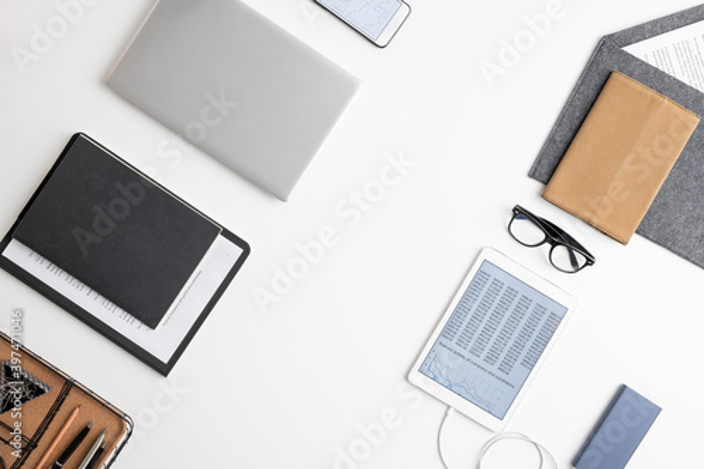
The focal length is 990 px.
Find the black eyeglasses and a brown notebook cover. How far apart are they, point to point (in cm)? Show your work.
Black eyeglasses: pixel (551, 235), depth: about 149.1 cm
Brown notebook cover: pixel (621, 157), depth: about 147.5 cm
Difference across the image: about 15.5 cm
Depth difference = 149.1 - 147.5 = 1.6 cm
Straight-line distance = sqrt(difference across the image^2 + depth difference^2) = sqrt(15.5^2 + 1.6^2) = 15.6 cm
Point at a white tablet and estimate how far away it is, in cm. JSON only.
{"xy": [492, 340], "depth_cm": 150.1}
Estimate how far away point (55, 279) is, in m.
1.456
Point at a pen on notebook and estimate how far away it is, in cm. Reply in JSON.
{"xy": [58, 437], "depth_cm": 143.2}
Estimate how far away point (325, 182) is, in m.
1.482
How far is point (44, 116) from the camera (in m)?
1.467
